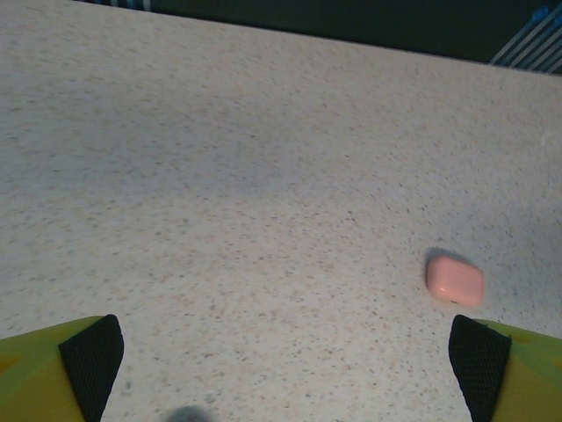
Query: From the wrist camera view, is the pink case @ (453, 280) on the gripper's left side? Reply YES or NO.
Result: NO
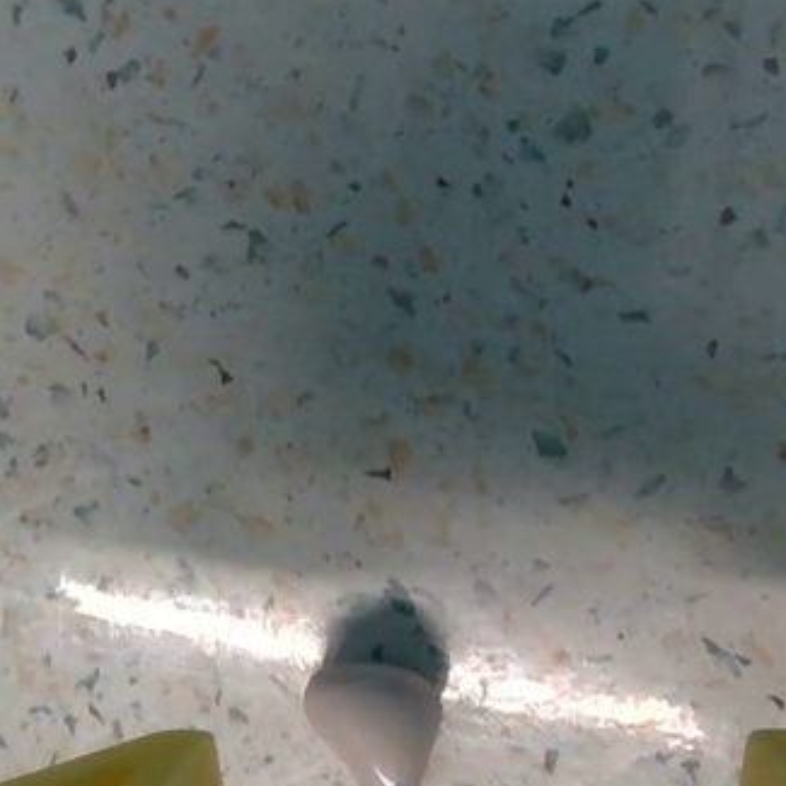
Query: From the wrist camera view, is the earbud on the gripper's left side? Reply YES or NO.
Result: YES
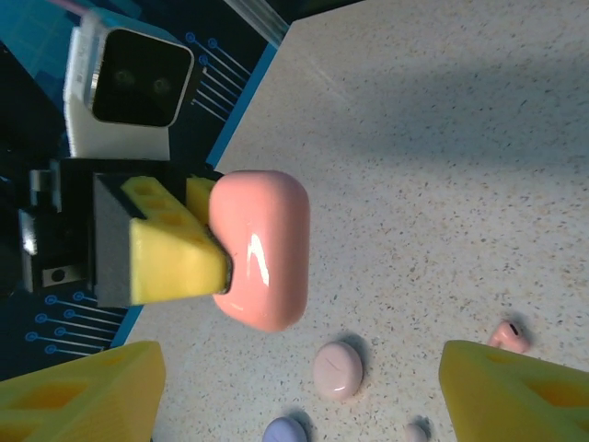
Query: From the wrist camera view, is the tiny earbud @ (508, 336) on the gripper's left side? Reply YES or NO.
Result: NO
